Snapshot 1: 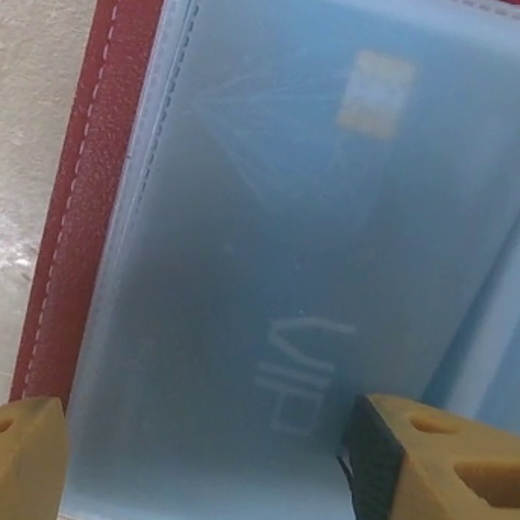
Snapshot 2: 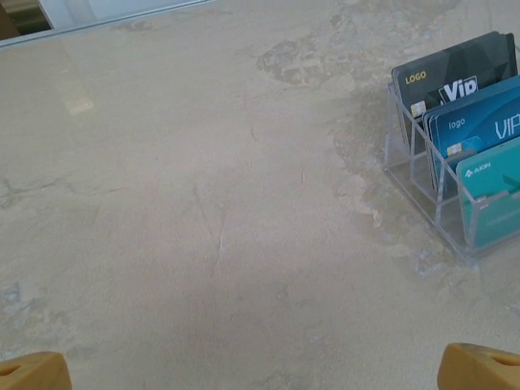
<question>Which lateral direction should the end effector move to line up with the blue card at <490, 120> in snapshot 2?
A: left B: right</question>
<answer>B</answer>
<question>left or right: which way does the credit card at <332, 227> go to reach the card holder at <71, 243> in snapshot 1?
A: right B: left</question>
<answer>B</answer>
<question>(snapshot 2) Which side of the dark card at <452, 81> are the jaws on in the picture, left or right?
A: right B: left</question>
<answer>B</answer>
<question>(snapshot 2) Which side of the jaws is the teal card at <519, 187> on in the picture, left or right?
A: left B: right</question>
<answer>B</answer>
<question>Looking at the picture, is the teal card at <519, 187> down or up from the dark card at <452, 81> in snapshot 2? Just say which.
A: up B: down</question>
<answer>B</answer>
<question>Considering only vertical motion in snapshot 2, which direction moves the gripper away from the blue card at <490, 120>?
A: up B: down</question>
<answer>B</answer>
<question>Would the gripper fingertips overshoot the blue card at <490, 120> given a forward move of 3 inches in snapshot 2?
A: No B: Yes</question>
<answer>A</answer>
